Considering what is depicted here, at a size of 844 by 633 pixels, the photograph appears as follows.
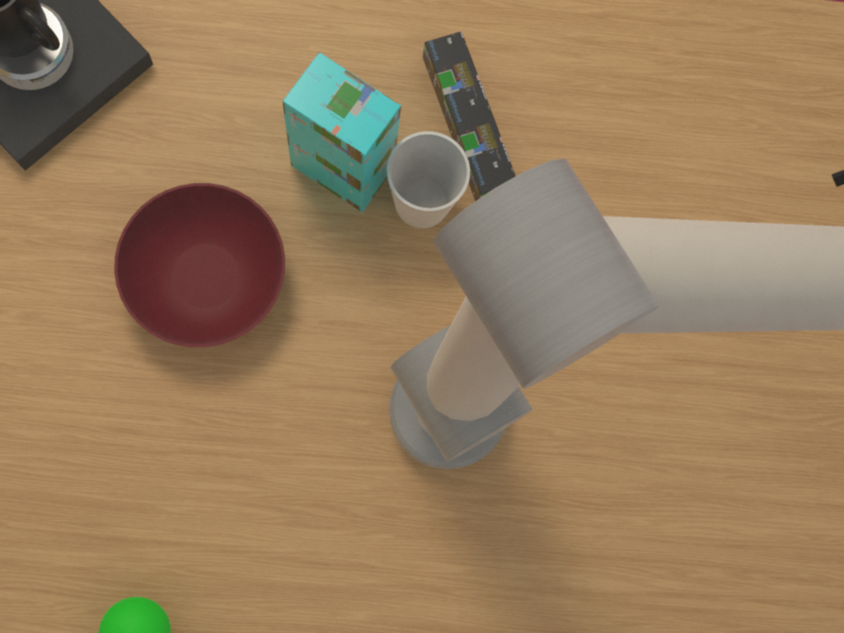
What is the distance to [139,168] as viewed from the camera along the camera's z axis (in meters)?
1.29

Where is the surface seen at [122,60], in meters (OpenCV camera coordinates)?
(-0.310, -0.264, 1.279)

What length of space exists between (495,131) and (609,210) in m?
0.15

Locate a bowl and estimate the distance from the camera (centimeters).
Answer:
[199, 264], 126.8 centimeters

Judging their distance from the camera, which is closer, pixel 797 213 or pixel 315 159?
pixel 315 159

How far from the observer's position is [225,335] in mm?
1228

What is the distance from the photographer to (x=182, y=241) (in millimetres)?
1270

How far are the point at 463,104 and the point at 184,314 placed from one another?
359 millimetres

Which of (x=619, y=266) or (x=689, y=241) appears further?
(x=689, y=241)

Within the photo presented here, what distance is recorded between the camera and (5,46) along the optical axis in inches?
47.63

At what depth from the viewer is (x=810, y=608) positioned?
1239mm

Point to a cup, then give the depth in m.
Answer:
[427,177], 1.299 m

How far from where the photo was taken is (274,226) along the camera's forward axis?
1230 millimetres

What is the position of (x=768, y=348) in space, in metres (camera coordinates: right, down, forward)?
(0.362, 0.033, 1.291)

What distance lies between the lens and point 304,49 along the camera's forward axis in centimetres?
132.7

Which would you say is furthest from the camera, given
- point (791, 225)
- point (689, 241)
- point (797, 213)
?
point (797, 213)

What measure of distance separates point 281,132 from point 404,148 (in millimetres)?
162

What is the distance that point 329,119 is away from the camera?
3.675 ft

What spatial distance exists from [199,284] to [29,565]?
0.32 metres
